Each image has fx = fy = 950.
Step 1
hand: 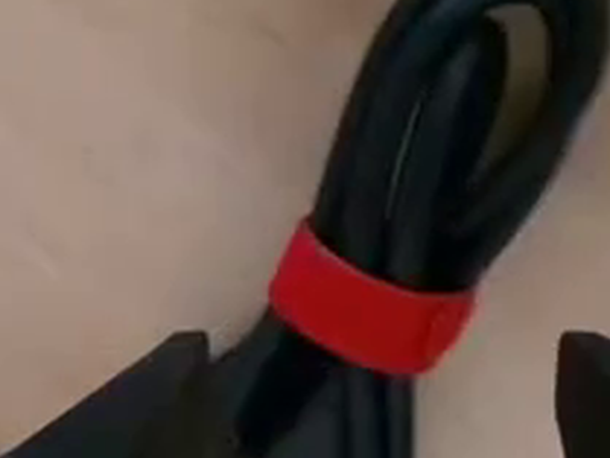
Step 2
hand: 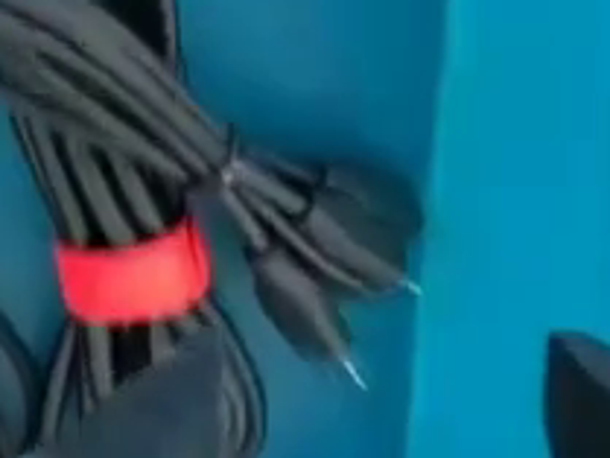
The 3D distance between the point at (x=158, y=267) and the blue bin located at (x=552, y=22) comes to 0.09 m.
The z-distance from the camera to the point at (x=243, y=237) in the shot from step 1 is 0.17 m.
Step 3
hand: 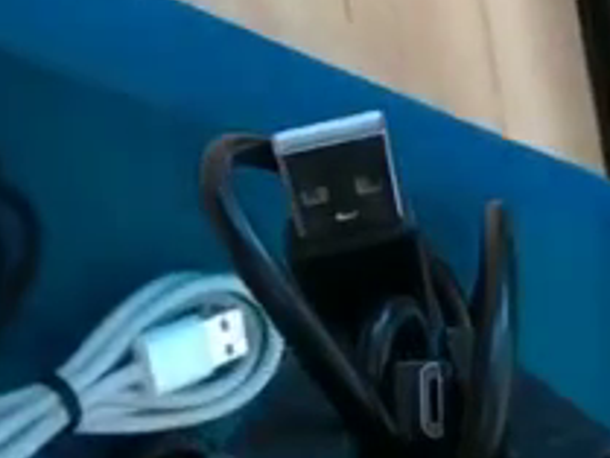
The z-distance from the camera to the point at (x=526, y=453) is 0.07 m.
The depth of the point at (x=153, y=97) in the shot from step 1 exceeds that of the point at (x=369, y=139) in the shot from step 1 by 0.03 m.
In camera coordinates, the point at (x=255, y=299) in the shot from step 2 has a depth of 0.22 m.
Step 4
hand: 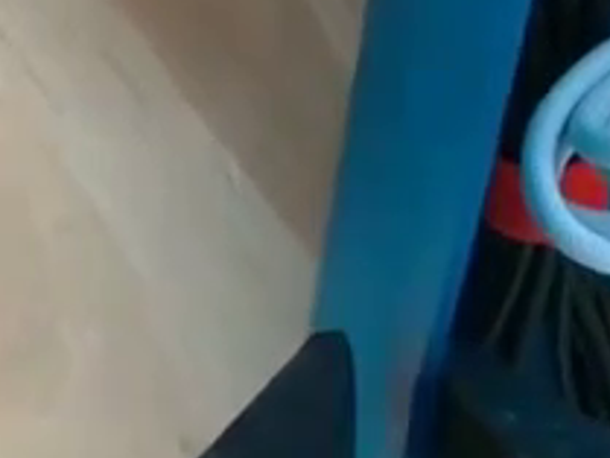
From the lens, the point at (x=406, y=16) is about 0.13 m away.
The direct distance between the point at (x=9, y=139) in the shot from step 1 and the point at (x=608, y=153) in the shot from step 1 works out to 0.10 m.
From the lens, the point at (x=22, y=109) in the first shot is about 0.17 m away.
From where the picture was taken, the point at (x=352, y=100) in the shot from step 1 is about 0.14 m away.
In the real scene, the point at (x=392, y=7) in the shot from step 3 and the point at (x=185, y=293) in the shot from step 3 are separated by 0.11 m, point to point.
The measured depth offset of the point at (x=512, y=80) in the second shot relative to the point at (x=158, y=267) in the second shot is 0.03 m.
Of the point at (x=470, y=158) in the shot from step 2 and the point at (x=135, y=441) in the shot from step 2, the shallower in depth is the point at (x=135, y=441) in the shot from step 2.
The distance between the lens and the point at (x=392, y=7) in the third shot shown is 0.27 m.
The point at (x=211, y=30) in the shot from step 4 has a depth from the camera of 0.15 m.
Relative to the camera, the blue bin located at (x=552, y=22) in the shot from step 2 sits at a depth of 0.19 m.
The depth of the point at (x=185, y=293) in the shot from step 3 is 0.23 m.
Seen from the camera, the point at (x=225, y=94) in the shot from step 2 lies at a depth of 0.21 m.
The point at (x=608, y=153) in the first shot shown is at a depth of 0.15 m.
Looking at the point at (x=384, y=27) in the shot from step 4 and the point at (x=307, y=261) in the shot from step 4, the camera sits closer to the point at (x=384, y=27) in the shot from step 4.
